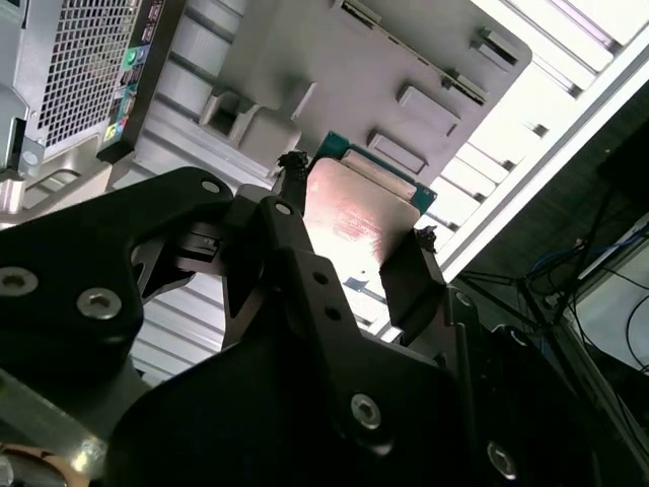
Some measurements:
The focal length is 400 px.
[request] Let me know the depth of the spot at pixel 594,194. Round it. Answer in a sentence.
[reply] From the look of it, the spot at pixel 594,194 is 125 cm from the camera.
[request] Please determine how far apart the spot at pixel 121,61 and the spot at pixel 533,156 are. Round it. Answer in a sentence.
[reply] The actual distance between the spot at pixel 121,61 and the spot at pixel 533,156 is close to 36 cm.
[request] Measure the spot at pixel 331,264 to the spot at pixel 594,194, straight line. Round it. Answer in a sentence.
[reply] The straight-line distance between the spot at pixel 331,264 and the spot at pixel 594,194 is 145 cm.
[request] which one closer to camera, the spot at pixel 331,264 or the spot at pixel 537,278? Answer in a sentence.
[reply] Depth-wise, of the spot at pixel 331,264 and the spot at pixel 537,278, the nearer is the spot at pixel 331,264.
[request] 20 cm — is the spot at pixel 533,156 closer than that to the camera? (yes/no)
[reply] no
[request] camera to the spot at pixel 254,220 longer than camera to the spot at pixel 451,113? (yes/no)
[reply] no
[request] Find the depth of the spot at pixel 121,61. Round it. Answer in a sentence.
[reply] The range from the camera to the spot at pixel 121,61 is 30 cm.
